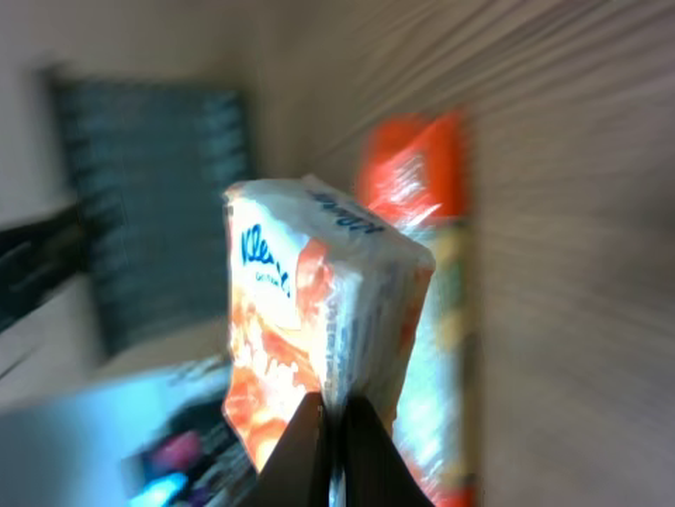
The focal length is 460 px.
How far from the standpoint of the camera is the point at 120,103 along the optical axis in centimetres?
59.6

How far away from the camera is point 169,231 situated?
0.651m

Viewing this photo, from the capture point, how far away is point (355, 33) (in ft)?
1.233

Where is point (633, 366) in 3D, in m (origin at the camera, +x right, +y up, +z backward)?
(0.127, -0.048, -0.192)

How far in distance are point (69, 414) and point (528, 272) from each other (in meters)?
3.301

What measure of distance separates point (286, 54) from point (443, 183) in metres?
0.372

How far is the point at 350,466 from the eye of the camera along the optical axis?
0.066 m

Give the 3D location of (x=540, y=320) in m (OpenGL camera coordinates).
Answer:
(0.107, -0.035, -0.238)

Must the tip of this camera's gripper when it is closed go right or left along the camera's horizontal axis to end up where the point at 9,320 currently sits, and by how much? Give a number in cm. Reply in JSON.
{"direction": "left", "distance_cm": 27.5}

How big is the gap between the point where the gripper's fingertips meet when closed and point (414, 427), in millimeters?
248

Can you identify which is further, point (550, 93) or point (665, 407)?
point (550, 93)

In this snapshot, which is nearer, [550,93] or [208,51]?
[550,93]

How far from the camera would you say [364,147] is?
394 millimetres

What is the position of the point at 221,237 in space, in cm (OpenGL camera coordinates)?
(-17.3, 2.4, -68.5)

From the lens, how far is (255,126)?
2.300 ft

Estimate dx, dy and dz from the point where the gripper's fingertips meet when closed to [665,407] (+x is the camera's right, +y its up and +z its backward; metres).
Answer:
(0.133, -0.028, -0.087)

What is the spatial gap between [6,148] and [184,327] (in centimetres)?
34.9

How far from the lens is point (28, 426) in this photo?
107.88 inches

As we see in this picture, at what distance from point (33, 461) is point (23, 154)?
291.6 centimetres

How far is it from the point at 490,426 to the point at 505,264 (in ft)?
0.368

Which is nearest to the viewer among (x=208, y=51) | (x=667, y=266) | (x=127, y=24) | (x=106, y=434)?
(x=667, y=266)

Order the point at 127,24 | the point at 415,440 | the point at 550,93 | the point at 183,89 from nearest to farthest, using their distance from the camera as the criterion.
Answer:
the point at 550,93
the point at 415,440
the point at 183,89
the point at 127,24

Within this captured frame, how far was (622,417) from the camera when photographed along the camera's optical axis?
201mm

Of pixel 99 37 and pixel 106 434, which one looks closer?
pixel 99 37

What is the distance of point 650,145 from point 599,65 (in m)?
0.040

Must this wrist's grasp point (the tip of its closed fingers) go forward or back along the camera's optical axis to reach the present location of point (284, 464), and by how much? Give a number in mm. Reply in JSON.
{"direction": "back", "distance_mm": 31}

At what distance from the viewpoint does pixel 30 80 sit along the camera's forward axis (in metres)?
0.629
